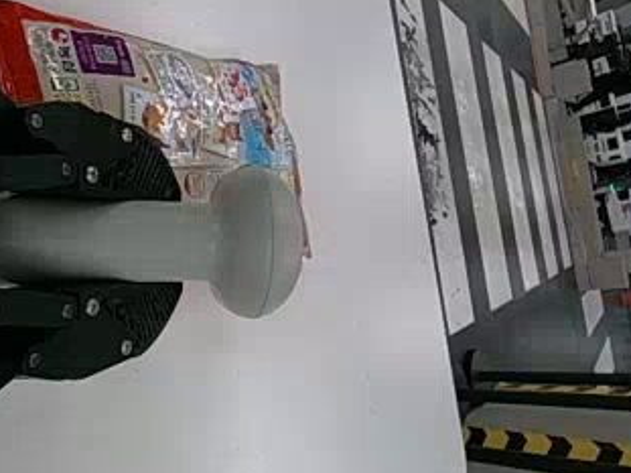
camera proximity the spot at pixel (567, 106) vs the spot at pixel (611, 333) ... The spot at pixel (567, 106)
which nearer the spot at pixel (573, 78) vs the spot at pixel (607, 104) ... The spot at pixel (573, 78)
depth of the spot at pixel (617, 232) ... 7.84 m
the spot at pixel (629, 360) range from camera ... 9.04 m
camera depth of the spot at pixel (433, 25) ... 2.96 m
